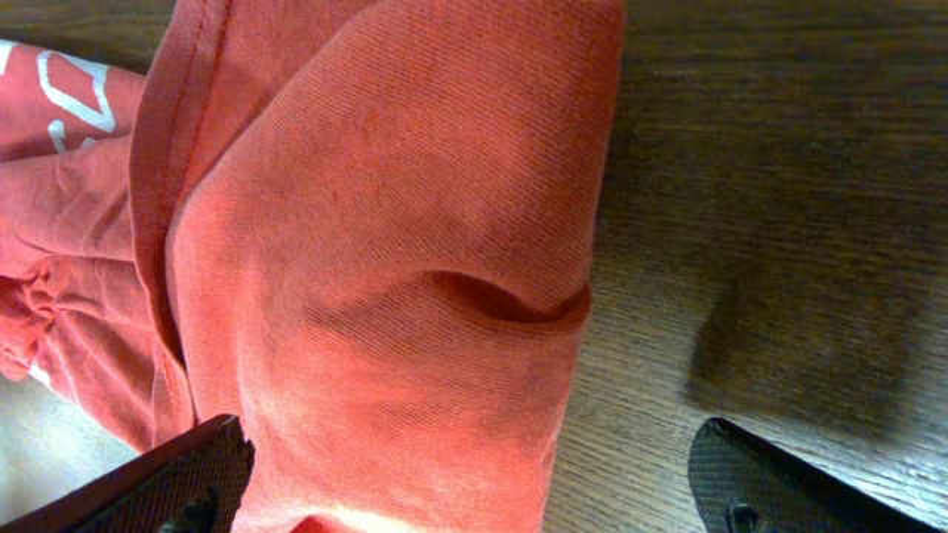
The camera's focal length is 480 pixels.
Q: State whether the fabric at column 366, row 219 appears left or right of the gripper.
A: left
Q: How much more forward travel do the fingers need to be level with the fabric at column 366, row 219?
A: 2.2 cm
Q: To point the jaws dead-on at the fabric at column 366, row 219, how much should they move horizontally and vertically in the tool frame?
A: 2.1 cm to the left, 3.8 cm up
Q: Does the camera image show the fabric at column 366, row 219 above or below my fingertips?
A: above
